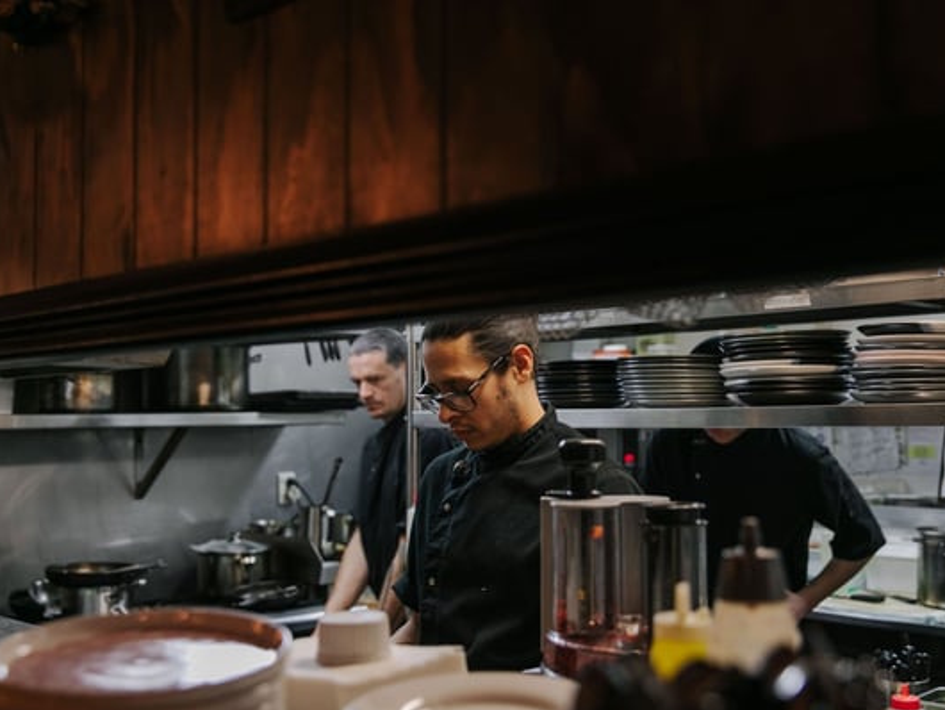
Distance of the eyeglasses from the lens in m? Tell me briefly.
About 2.83 meters from the camera.
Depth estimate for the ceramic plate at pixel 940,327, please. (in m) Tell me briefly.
Roughly 2.74 meters from the viewpoint.
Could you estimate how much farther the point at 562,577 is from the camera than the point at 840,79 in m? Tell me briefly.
Looks like 0.50 meters.
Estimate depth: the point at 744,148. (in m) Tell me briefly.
Close to 1.65 meters.
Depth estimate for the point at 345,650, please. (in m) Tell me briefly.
The depth is 1.80 meters.
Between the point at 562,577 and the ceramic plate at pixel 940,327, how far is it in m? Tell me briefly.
Just about 0.99 meters.
